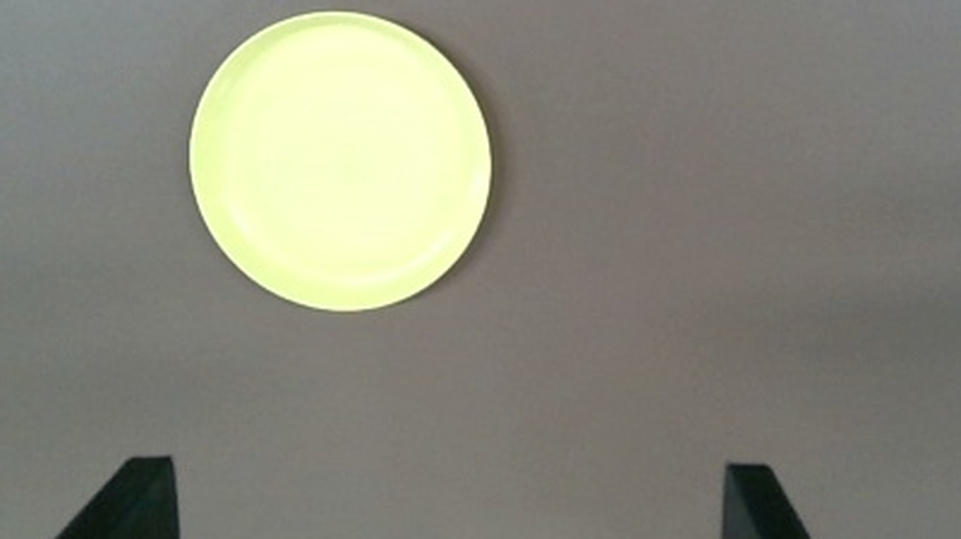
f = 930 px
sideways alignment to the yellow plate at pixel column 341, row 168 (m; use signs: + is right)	-0.10
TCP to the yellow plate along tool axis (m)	0.41
